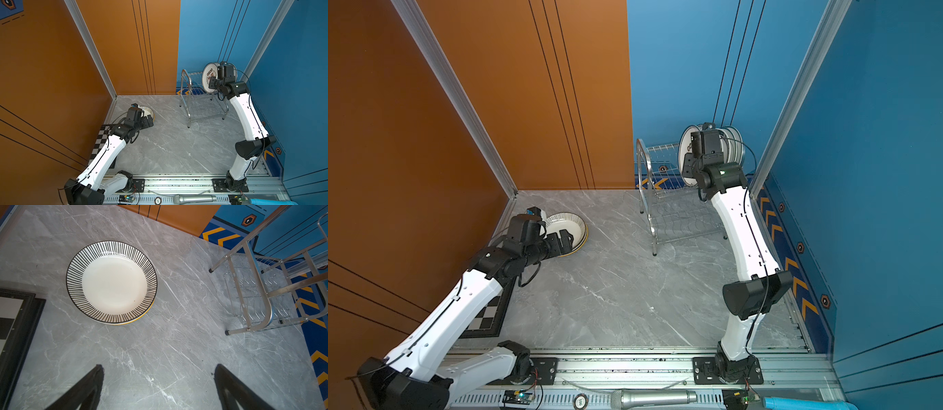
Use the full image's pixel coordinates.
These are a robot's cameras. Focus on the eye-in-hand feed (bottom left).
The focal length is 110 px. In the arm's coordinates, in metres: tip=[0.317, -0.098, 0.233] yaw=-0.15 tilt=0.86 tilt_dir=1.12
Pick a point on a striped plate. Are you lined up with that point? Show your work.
Striped plate: pixel (113, 283)
Going straight down, the gripper lands at: (132, 355)
Gap right in the image ≈ -0.067 m
Gap up in the image ≈ 0.179 m
Image right, in the arm's axes = (cos(yaw), sin(yaw)) = (cos(-0.15), sin(-0.15)) = (0.989, -0.149)
Image up, in the arm's axes = (-sin(yaw), cos(yaw)) = (0.149, 0.989)
Move = gap right × image right + gap up × image up = -0.067 × (0.989, -0.149) + 0.179 × (0.149, 0.989) = (-0.040, 0.187) m
New position = tip + move = (0.317, -0.098) + (-0.040, 0.187) = (0.277, 0.089) m
Distance to move = √((-0.040)² + 0.187²) = 0.191 m
Lined up (within 0.02 m)? 0.191 ≥ 0.02, so no
